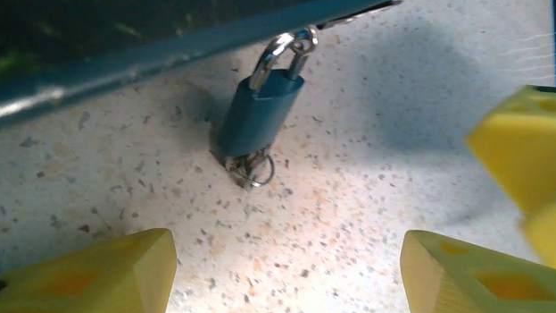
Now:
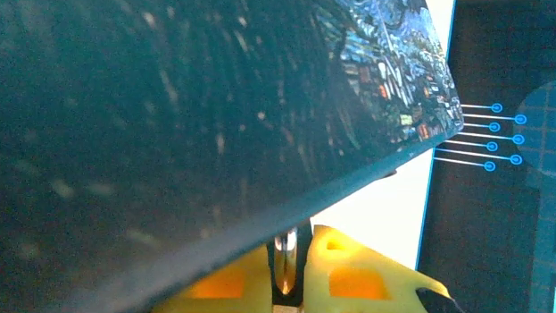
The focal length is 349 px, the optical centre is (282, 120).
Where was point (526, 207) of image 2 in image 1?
out of view
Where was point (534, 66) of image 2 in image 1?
out of view
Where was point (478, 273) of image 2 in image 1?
out of view
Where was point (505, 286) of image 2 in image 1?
out of view
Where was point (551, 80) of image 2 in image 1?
out of view
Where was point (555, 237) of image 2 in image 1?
out of view
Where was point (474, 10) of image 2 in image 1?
out of view
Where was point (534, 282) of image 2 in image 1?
out of view
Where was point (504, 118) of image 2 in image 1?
out of view
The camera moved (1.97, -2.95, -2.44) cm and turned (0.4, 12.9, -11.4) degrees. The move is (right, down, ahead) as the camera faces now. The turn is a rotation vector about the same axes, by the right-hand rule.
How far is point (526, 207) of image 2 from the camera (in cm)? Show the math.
In image 1: out of view, so can't triangulate
Depth by eye ≈ 58.8 cm
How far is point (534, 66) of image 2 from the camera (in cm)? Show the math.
In image 1: out of view, so can't triangulate
Depth by eye ≈ 62.6 cm
